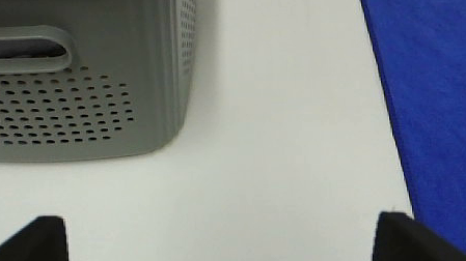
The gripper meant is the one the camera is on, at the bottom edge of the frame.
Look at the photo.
Should the hand be moved left or right to match up with the grey basket near 46,88?
(A) left
(B) right
A
how far do I still have to push forward to be even with the grey basket near 46,88
(A) 0.129 meters
(B) 0.215 meters
B
